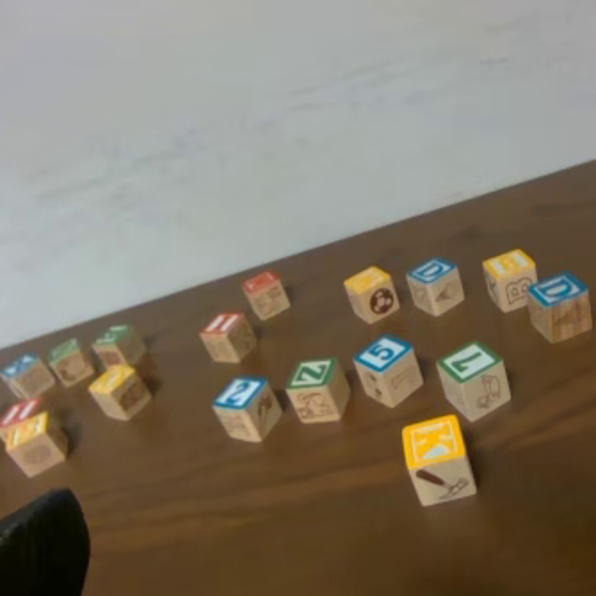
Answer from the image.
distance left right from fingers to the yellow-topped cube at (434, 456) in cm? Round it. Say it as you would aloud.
right four centimetres
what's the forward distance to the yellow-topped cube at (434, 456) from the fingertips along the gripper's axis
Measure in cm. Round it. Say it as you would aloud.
sixteen centimetres
